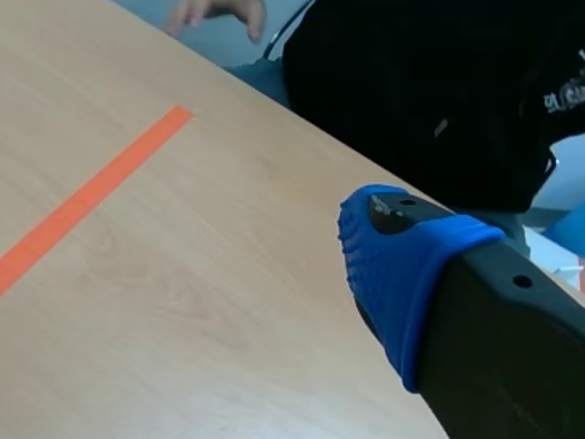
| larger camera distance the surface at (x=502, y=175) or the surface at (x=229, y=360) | the surface at (x=502, y=175) |
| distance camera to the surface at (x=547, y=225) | 1850 mm |
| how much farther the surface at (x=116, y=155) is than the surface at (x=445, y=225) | 407 mm |
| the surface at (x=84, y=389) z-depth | 376 mm |
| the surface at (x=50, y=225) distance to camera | 440 mm |
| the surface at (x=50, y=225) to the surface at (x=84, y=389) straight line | 128 mm |
